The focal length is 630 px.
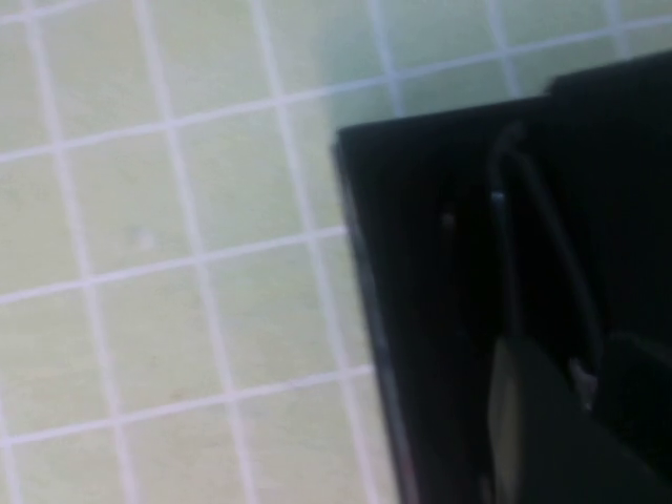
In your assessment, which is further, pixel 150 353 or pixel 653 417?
pixel 150 353

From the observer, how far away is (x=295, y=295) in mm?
224

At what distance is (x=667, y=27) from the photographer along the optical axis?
9.19 inches

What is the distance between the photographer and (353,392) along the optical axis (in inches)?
8.71

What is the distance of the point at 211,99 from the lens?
228mm

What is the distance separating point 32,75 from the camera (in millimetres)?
229

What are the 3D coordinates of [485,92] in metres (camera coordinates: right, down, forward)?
(0.055, -0.062, 0.231)

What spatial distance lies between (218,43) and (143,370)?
0.119 metres

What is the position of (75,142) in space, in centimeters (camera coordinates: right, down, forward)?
(-9.2, -4.4, 22.8)

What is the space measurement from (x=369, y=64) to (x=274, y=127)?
0.133ft

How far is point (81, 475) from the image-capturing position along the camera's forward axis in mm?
219

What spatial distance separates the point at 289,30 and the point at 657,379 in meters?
0.177

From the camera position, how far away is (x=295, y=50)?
229 millimetres

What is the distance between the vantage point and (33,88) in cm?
22.9

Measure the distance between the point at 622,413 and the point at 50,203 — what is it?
19.5 cm

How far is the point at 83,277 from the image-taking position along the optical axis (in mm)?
225

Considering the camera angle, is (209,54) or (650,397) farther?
(209,54)

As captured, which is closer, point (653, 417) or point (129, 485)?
point (653, 417)

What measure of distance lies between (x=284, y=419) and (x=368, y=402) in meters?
0.030

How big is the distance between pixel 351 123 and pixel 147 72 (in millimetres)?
75

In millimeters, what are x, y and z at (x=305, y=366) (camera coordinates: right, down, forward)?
(-10, 35, 222)
